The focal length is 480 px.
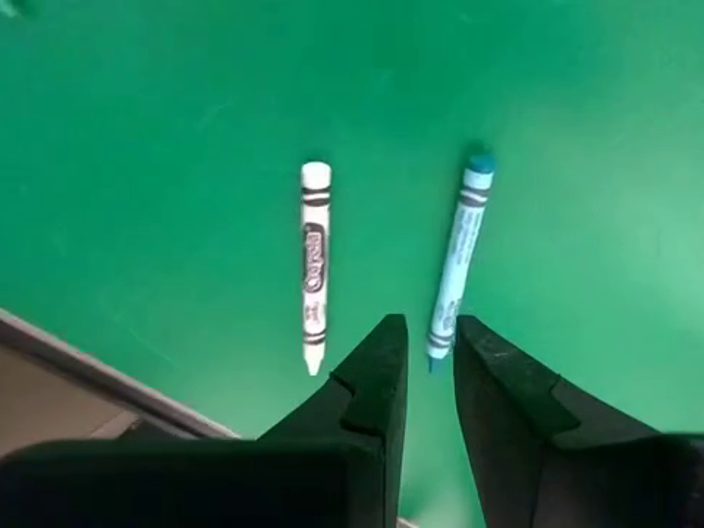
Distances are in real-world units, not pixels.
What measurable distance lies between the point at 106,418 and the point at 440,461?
16.4 cm

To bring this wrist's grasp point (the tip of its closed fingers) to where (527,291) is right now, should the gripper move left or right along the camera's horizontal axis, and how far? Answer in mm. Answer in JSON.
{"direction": "right", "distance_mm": 42}

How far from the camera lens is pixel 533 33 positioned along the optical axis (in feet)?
0.392

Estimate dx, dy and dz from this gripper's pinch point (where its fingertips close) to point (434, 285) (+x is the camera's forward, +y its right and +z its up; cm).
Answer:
(6.1, 1.0, 1.0)

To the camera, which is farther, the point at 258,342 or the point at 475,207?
the point at 258,342

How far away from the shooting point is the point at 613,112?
12.6 cm

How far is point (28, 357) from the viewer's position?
0.226m

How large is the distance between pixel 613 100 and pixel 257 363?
163mm

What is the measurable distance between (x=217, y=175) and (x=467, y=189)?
80 millimetres

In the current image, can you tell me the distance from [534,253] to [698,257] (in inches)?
2.08

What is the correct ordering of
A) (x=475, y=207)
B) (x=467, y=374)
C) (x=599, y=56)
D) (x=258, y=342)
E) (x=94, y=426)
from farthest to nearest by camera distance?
(x=94, y=426), (x=258, y=342), (x=475, y=207), (x=599, y=56), (x=467, y=374)

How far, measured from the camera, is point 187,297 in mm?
191

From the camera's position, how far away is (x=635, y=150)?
0.130m

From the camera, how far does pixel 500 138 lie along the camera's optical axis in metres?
0.136

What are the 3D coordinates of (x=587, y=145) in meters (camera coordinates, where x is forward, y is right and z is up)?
(0.132, 0.068, 0.034)

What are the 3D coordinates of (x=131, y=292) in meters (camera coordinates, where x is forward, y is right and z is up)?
(0.195, -0.086, -0.011)

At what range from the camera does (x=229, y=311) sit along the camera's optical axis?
0.629 ft

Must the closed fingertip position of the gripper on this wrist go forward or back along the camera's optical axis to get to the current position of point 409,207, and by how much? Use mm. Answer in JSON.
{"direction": "forward", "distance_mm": 45}

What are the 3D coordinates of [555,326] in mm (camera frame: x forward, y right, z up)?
(169, 75, -23)

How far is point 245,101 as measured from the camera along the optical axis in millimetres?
143

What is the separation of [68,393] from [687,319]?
0.267 meters

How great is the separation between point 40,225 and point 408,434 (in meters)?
0.171

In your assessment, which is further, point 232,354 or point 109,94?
point 232,354

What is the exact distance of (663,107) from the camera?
12.2 cm

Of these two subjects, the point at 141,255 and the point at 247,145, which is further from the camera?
the point at 141,255

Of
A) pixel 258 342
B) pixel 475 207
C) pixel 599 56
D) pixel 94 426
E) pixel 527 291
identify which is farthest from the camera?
pixel 94 426

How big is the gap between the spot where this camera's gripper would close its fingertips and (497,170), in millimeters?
62
